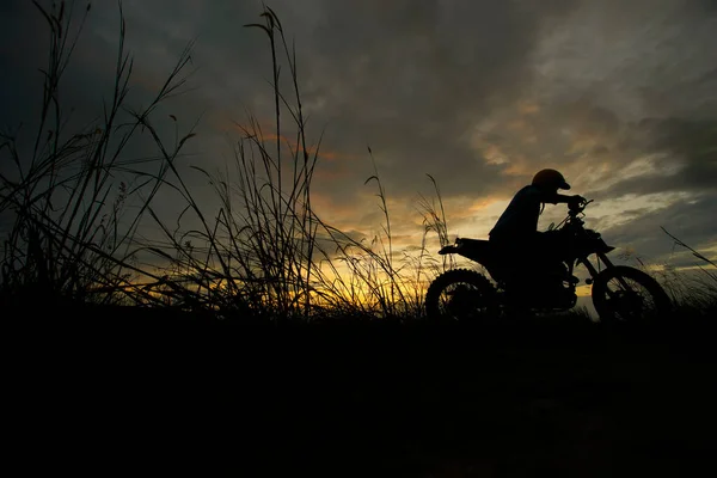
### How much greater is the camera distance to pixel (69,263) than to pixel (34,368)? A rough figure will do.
Roughly 0.5 meters

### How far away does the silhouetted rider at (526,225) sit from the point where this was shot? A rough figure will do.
Roughly 4.2 meters

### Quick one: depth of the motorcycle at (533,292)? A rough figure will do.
Roughly 4.0 meters

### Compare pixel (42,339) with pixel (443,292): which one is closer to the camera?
Pixel (42,339)

